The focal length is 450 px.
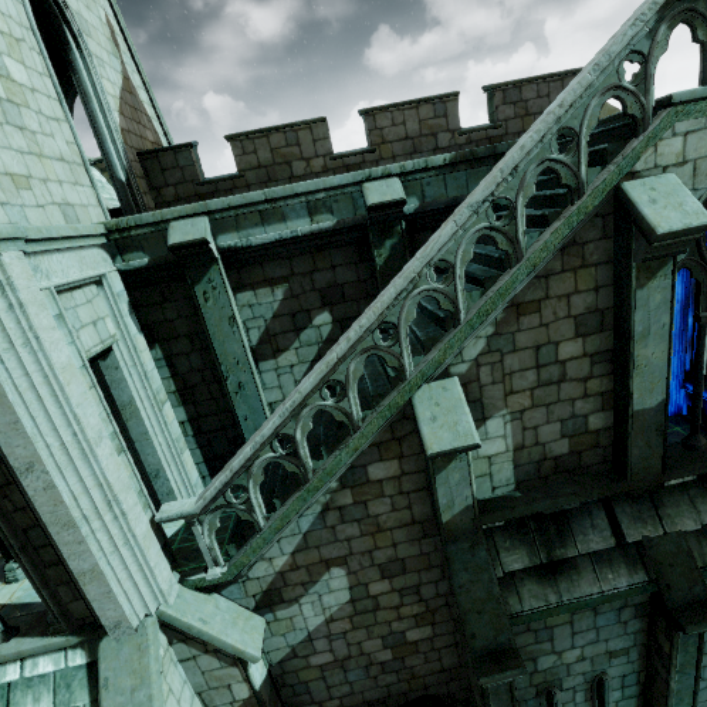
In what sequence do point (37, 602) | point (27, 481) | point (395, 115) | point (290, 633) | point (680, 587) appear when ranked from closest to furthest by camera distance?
point (27, 481) < point (680, 587) < point (290, 633) < point (37, 602) < point (395, 115)

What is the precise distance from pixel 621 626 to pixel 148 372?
930 cm

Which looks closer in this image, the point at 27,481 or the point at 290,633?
the point at 27,481

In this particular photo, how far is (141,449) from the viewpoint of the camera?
840 centimetres

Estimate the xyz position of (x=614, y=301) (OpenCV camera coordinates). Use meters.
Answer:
(3.83, -0.75, 6.49)

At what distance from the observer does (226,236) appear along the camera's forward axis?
8.18 metres

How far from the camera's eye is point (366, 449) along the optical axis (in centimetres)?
693

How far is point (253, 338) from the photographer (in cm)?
892

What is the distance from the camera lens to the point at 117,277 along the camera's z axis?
8.17m

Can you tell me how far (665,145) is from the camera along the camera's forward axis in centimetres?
579

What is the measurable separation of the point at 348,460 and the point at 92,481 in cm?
340

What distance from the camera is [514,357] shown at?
6659mm

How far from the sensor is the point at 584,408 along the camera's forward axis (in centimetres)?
697

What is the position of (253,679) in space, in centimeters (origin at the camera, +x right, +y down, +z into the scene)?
(-164, 539, 719)

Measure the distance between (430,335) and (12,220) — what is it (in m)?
5.66

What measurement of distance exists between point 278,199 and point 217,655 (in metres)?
7.48

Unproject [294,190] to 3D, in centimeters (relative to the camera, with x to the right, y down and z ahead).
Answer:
(-95, -267, 790)

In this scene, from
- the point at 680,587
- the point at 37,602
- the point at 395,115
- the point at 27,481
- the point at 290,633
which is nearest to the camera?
the point at 27,481

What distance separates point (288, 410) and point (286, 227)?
11.4ft

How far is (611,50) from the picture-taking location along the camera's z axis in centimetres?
544

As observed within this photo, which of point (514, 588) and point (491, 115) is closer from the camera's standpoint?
point (514, 588)

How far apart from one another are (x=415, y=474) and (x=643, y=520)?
3.77 meters

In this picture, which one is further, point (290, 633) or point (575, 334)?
point (290, 633)
